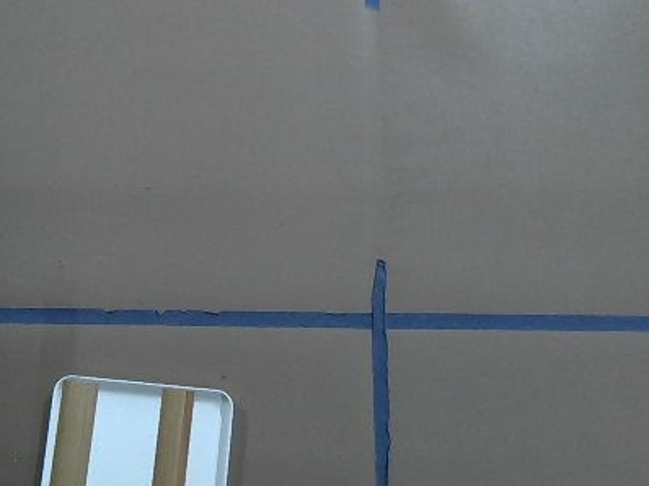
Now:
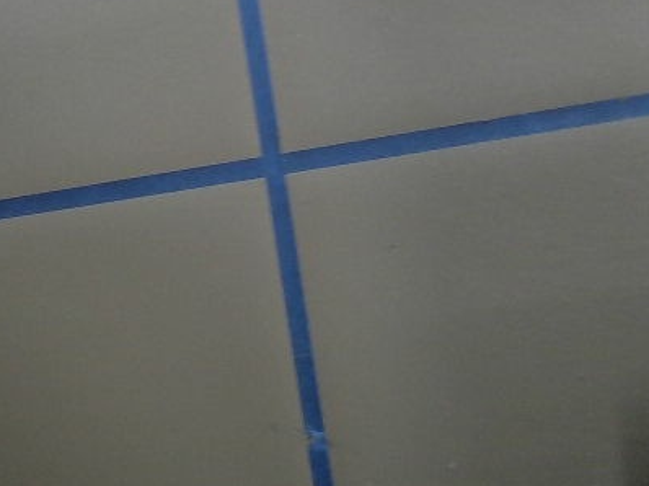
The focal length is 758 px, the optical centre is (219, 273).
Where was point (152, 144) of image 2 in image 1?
out of view
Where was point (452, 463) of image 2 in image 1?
out of view
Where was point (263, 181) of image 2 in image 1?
out of view
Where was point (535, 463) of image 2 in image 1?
out of view
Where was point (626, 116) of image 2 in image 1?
out of view
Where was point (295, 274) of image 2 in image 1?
out of view
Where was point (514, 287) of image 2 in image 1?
out of view
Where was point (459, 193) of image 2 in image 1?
out of view
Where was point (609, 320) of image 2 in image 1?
out of view
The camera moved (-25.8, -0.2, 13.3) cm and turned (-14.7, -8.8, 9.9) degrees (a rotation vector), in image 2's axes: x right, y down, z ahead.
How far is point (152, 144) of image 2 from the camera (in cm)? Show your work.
Same point in image 1: out of view, so can't triangulate
Estimated depth ≈ 36.9 cm
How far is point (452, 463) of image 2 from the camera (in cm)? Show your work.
Same point in image 1: out of view, so can't triangulate
Estimated depth ≈ 36.2 cm
